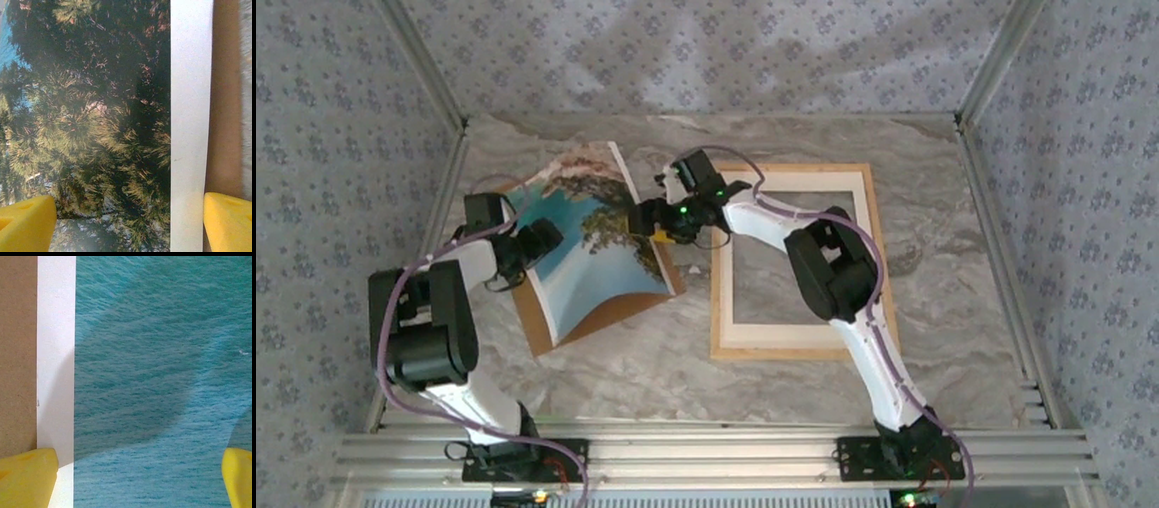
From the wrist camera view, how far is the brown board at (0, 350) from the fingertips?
About 7.6 centimetres straight-line.
